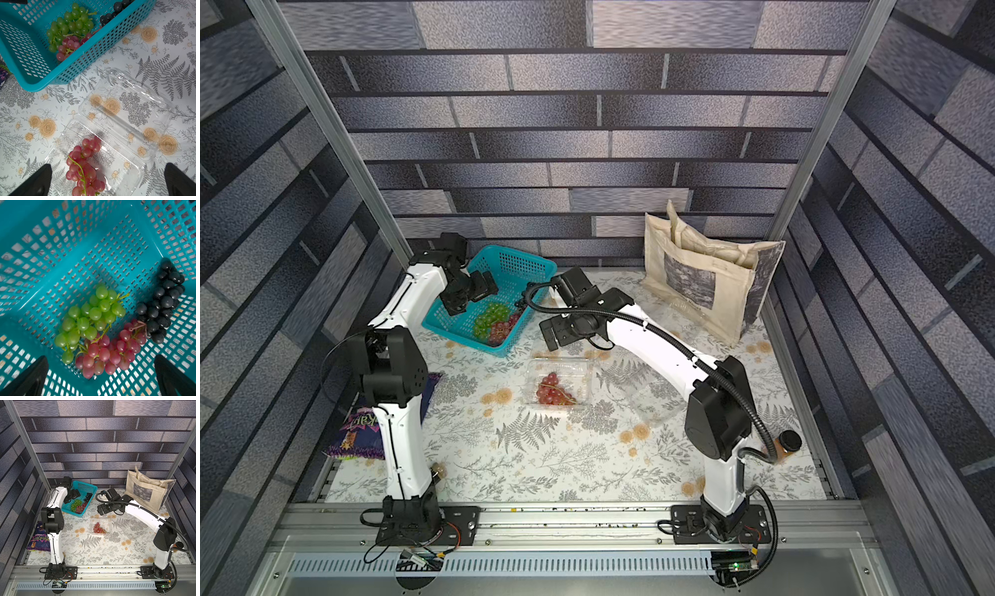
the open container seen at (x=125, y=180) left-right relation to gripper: right
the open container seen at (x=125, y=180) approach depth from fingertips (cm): 9.8
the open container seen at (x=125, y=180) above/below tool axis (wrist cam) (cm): 16.9 down
